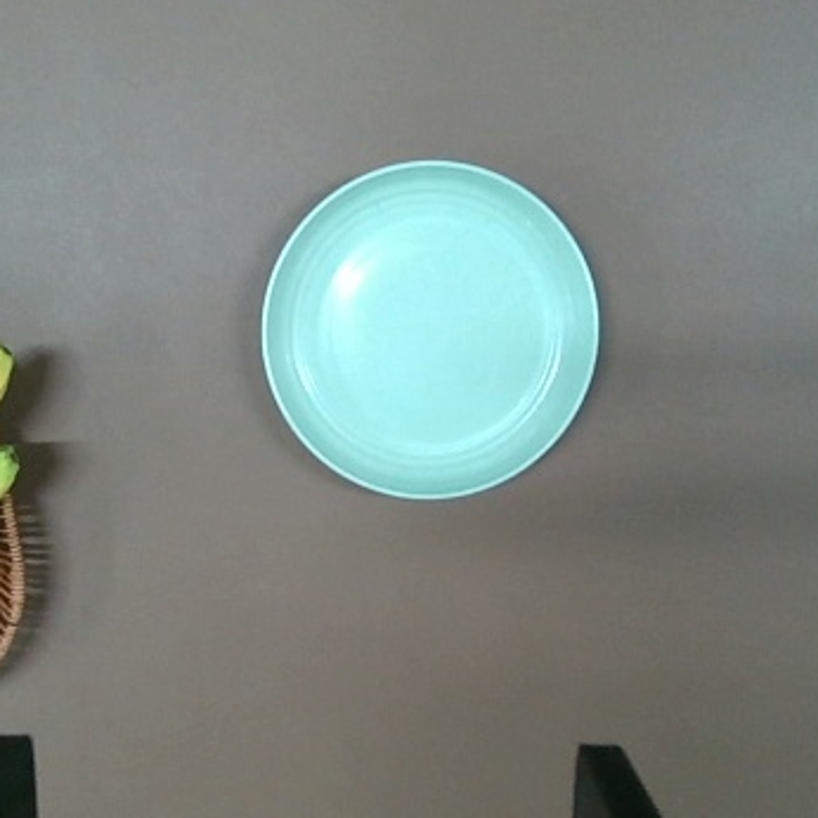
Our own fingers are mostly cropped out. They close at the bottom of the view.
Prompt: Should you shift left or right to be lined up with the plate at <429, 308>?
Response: It's right for the plate at <429, 308>.

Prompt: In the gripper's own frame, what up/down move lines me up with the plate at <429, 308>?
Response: The gripper should go 4.4 in up.

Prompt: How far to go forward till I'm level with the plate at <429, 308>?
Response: Close to 15.9 in.

